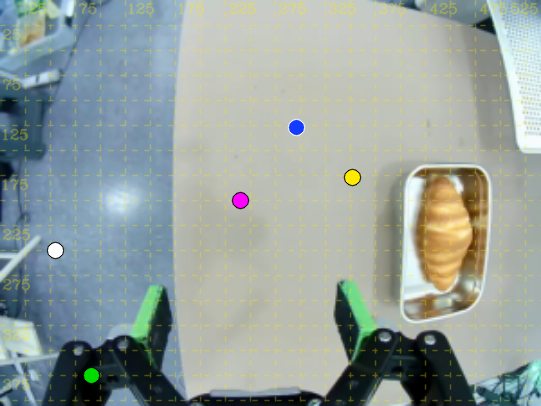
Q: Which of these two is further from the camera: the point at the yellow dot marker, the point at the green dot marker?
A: the point at the yellow dot marker
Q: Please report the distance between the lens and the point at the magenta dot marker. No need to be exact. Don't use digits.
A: thirty-six centimetres
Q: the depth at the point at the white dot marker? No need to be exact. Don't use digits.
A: one hundred twenty-four centimetres
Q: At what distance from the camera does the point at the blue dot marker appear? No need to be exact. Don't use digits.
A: thirty-five centimetres
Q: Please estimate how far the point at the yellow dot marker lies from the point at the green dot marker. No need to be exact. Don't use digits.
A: thirty-three centimetres
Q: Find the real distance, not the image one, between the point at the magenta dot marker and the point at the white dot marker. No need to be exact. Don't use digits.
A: one hundred thirty-four centimetres
